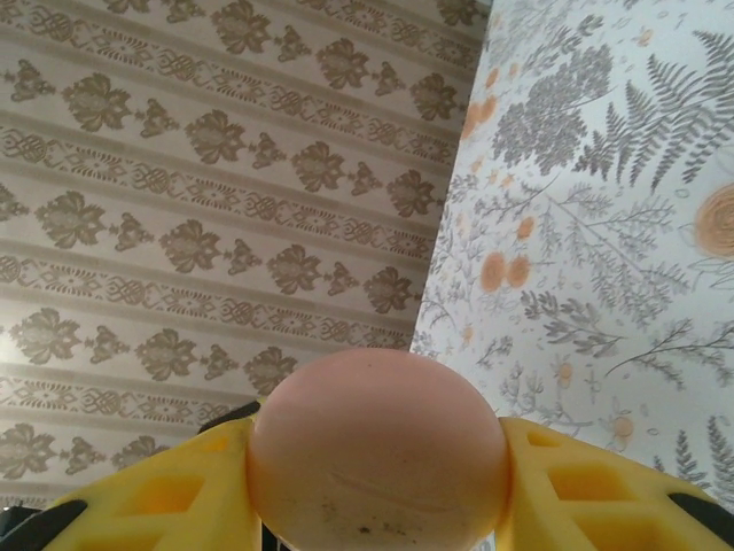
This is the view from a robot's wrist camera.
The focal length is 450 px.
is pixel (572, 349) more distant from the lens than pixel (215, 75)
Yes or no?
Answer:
No.
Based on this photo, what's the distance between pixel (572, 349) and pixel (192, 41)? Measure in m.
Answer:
~0.550 meters.
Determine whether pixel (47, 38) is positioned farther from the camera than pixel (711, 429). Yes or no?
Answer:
Yes.
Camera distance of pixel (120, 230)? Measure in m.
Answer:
~0.543 meters.
